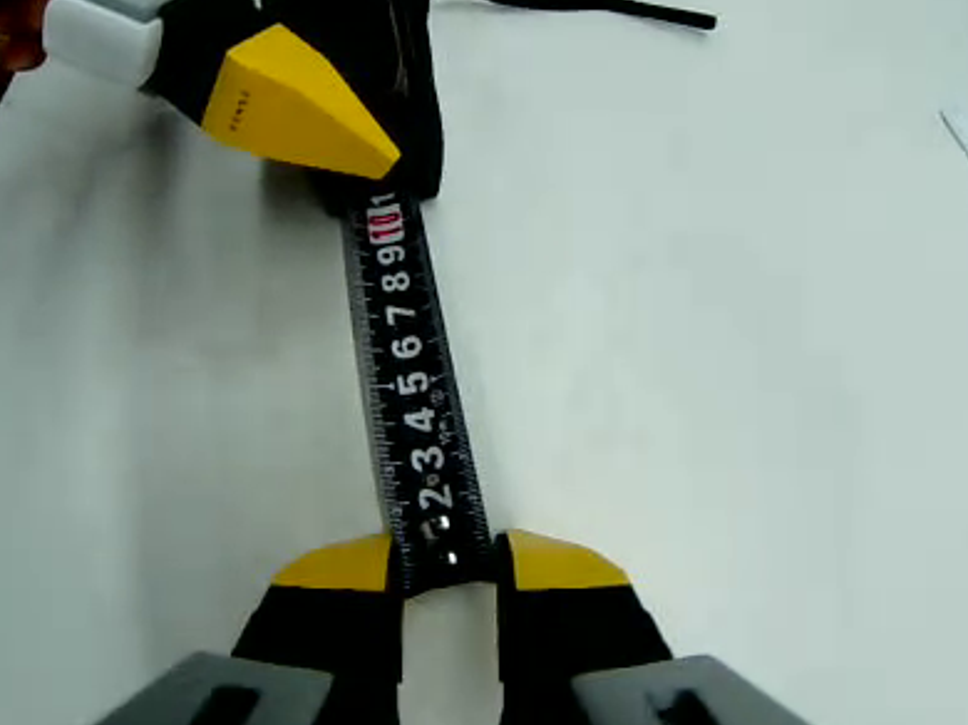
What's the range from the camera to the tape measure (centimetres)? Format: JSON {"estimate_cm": 11.2}
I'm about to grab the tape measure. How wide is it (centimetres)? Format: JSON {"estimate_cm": 2.2}
